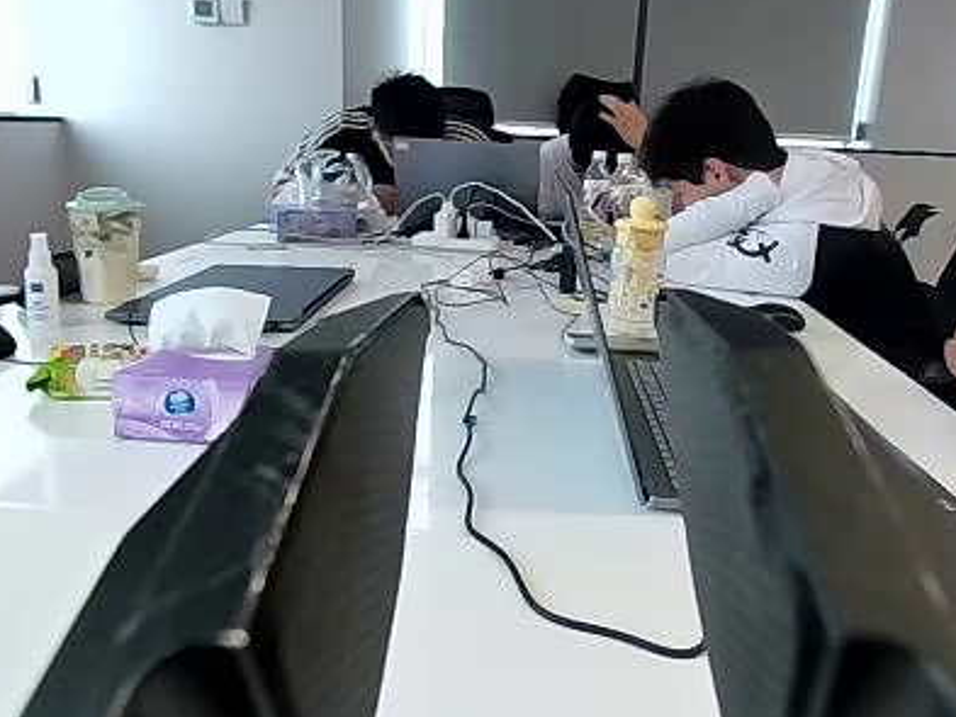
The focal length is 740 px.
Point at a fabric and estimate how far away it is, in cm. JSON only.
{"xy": [745, 239], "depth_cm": 135.8}
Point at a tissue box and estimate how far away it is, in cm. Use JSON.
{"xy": [183, 397], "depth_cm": 62.7}
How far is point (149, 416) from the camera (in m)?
0.630
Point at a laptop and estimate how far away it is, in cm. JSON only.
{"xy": [329, 280], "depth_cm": 122.3}
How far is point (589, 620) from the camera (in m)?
0.444
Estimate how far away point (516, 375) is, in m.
0.865
